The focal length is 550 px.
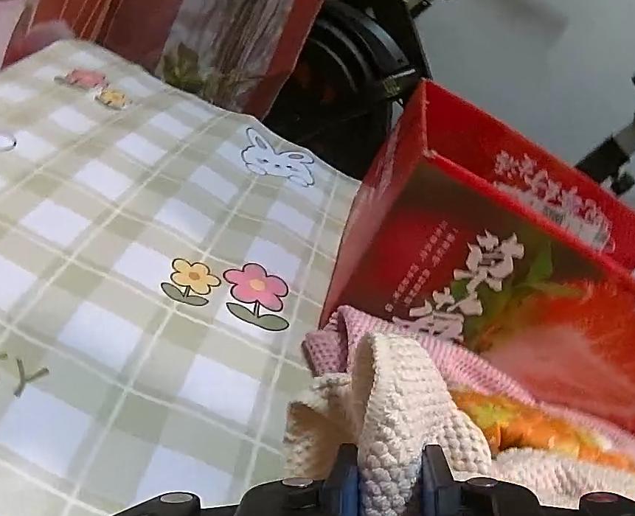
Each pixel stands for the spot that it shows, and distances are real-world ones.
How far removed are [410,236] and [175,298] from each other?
0.439 feet

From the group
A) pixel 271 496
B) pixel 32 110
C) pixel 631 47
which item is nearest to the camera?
pixel 271 496

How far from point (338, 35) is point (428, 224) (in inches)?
36.13

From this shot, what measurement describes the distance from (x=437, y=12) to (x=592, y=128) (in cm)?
48.3

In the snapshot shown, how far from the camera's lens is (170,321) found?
288 millimetres

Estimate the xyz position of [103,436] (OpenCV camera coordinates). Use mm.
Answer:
(-94, 73, 215)

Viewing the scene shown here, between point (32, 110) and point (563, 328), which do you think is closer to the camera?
point (563, 328)

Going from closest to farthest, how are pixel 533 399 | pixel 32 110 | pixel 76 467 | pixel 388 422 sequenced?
pixel 388 422 < pixel 76 467 < pixel 533 399 < pixel 32 110

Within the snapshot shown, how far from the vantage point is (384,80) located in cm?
108.3

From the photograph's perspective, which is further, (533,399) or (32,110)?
(32,110)

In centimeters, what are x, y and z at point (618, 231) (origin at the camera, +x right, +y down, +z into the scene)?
(29.2, -3.3, 48.5)

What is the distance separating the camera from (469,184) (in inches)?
10.61

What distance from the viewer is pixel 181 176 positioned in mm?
407

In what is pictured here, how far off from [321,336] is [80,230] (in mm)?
158

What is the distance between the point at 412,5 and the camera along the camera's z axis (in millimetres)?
1047

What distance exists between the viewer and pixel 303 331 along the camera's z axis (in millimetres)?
327

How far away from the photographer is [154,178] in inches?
15.34

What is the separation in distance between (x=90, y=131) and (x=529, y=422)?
371 millimetres

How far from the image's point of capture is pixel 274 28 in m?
0.91

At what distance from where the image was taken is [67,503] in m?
0.18

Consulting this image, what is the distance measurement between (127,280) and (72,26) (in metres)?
0.40

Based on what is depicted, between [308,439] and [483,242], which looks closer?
[308,439]

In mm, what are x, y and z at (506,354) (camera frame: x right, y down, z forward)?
(112, 57, 311)
